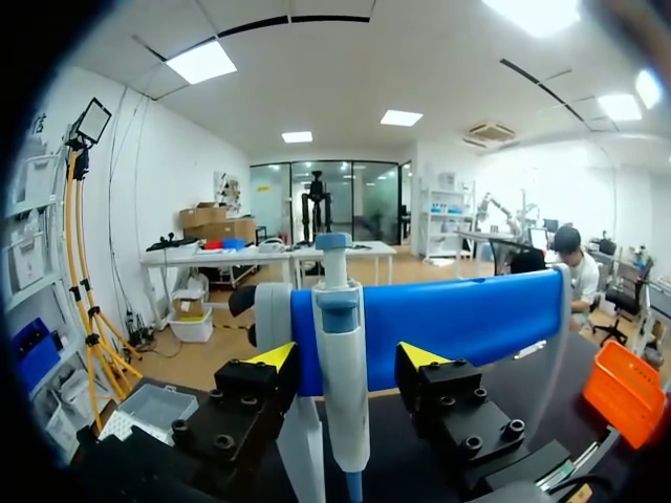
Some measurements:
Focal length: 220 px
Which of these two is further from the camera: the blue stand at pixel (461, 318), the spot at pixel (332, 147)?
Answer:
the spot at pixel (332, 147)
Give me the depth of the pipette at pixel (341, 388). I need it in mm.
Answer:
about 95 mm
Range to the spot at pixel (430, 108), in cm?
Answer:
about 253.0 cm
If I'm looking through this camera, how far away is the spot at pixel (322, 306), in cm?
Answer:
about 9.7 cm
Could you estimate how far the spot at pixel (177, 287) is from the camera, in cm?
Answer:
about 230.0 cm
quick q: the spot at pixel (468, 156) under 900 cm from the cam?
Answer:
yes
